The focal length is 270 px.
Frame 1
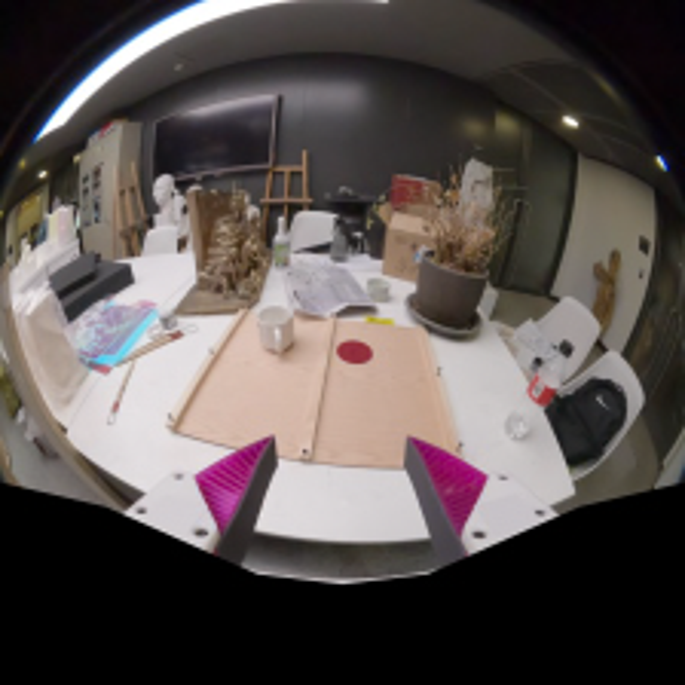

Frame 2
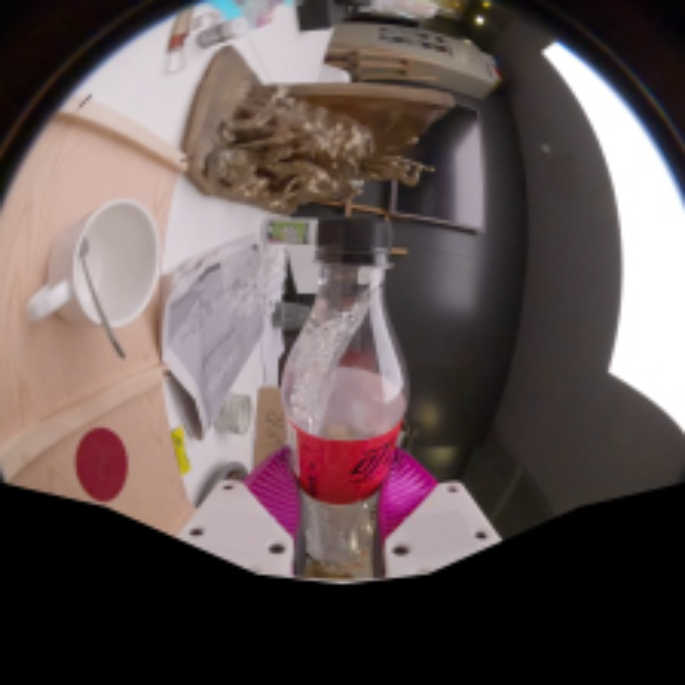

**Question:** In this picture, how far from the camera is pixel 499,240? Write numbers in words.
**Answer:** two hundred fourteen centimetres

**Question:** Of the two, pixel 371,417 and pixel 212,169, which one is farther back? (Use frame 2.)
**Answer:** pixel 212,169

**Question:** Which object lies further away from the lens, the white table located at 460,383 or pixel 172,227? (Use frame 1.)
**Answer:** pixel 172,227

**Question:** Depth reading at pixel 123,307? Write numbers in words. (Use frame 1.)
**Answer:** seventy-two centimetres

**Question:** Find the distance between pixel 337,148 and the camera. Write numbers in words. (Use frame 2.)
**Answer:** forty centimetres

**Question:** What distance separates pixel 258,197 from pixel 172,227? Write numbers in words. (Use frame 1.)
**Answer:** ninety-six centimetres

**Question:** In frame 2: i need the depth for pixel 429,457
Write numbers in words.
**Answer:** two hundred ninety-five centimetres

